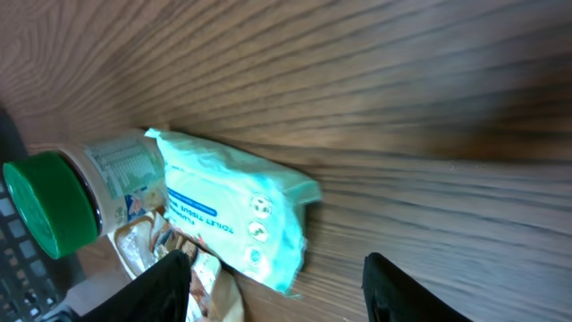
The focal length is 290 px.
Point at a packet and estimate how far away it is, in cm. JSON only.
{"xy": [239, 197], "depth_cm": 15.5}
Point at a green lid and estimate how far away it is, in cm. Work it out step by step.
Location: (50, 200)
Edges: (30, 157), (74, 250)
Size in pixels = √((74 - 30)² + (250 - 157)²) = 103 px
Physical size ≈ 6.0 cm
Distance = focal length · physical size / size in pixels = 290 · 6.0 / 103 = 16.9 cm
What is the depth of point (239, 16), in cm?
14.4
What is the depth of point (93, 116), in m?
0.276
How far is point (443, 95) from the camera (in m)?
0.105
